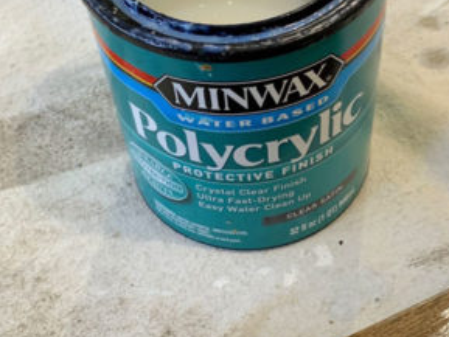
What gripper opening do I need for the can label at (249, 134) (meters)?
0.096 meters
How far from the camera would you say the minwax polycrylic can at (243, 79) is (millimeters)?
508 millimeters
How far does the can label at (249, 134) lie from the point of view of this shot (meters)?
0.536 meters
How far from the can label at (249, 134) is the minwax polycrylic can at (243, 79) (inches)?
1.3 inches
